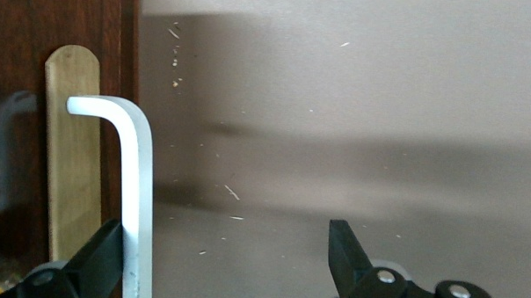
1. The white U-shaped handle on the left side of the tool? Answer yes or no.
Yes
